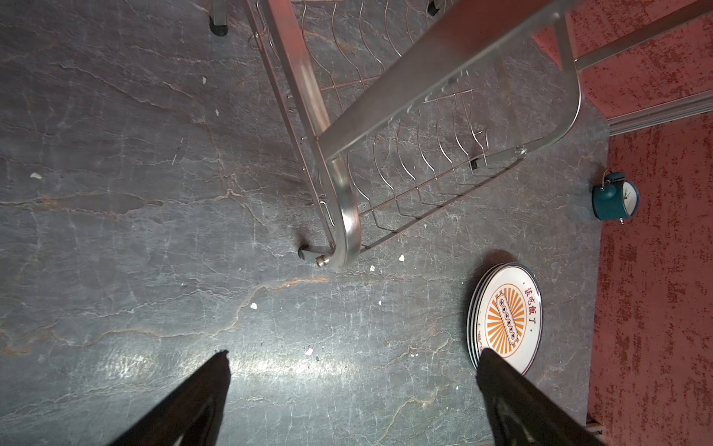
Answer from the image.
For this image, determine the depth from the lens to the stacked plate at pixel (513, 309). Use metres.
About 0.421 m from the camera.
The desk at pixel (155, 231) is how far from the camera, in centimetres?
That's 22.0 cm.
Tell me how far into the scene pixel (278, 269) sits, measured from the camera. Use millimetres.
I'd estimate 267 mm.
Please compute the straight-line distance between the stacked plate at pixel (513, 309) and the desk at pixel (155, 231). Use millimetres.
Close to 502 mm.
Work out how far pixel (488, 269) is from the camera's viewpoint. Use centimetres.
Around 39.7 cm.
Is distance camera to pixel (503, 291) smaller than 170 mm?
Nope.
